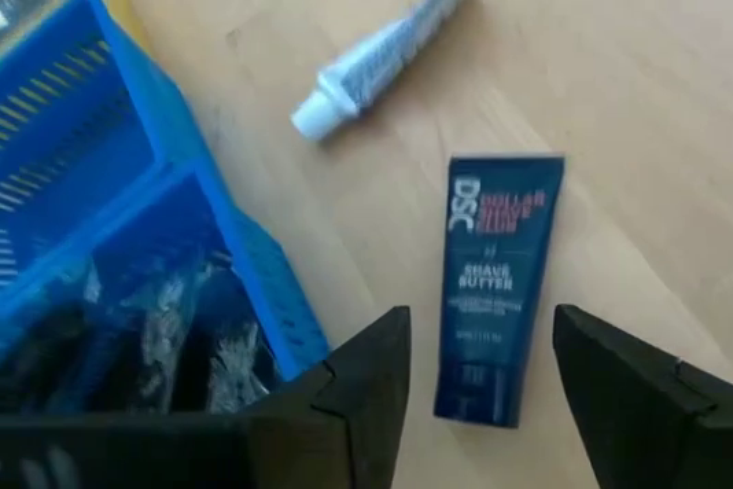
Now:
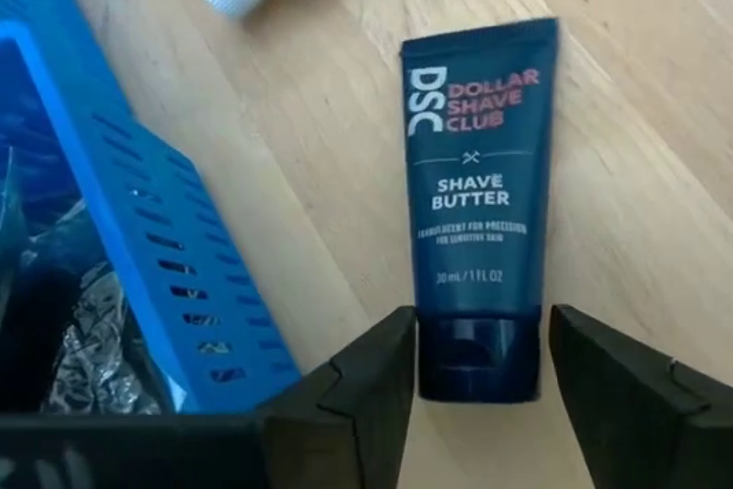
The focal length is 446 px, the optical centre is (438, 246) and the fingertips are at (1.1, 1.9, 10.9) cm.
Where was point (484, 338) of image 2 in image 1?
[484, 379]
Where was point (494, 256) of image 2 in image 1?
[497, 324]
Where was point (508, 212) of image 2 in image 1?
[511, 295]
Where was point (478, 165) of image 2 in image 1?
[494, 258]
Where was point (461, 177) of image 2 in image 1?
[481, 265]
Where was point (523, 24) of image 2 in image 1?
[541, 159]
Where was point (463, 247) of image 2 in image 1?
[476, 316]
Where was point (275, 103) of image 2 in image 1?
[343, 204]
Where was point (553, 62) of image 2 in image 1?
[557, 190]
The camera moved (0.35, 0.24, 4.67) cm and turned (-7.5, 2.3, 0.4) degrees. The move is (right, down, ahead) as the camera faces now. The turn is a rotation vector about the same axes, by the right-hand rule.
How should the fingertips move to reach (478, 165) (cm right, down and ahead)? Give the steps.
In image 1: (494, 258)
Lens distortion: small
Corrected for the turn = (494, 258) rotated by (7.5, -2.3, -0.4) degrees = (476, 199)
Disparity in y = 199 - 165 = 34 px
Pixels from centre = 199 - 246 = -47 px
Depth = (focal length * move down - pixels from centre * move ahead) / disparity = (446 * 0.24 - (-47) * 4.67) / 34 = (107.04 - (-219.49)) / 34 = 326.53 / 34 = 9.6 cm
Right of the camera = (x - centre x) * depth / focal length = (478 - 438) * 9.6 / 446 = 0.9 cm
Down from the camera = (y - centre y) * depth / focal length = (165 - 246) * 9.6 / 446 = -1.7 cm
From the fingertips = (right, down, depth) - fingertips = (0.9, -1.7, 9.6) - (1.1, 1.9, 10.9) = (-0.2, -3.6, -1.3) cm
Between the fingers? no
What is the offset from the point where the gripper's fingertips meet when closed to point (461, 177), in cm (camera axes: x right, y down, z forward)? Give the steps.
In image 1: (481, 265)
Lens distortion: small
Corrected for the turn = (481, 265) rotated by (7.5, -2.3, -0.4) degrees = (463, 206)
Disparity in y = 206 - 177 = 29 px
Pixels from centre = 206 - 246 = -40 px
Depth = (focal length * move down - pixels from centre * move ahead) / disparity = (446 * 0.24 - (-40) * 4.67) / 29 = (107.04 - (-186.8)) / 29 = 293.84 / 29 = 10.1 cm
Right of the camera = (x - centre x) * depth / focal length = (461 - 438) * 10.1 / 446 = 0.5 cm
Down from the camera = (y - centre y) * depth / focal length = (177 - 246) * 10.1 / 446 = -1.6 cm
From the fingertips = (right, down, depth) - fingertips = (0.5, -1.6, 10.1) - (1.1, 1.9, 10.9) = (-0.6, -3.5, -0.8) cm
Between the fingers? no
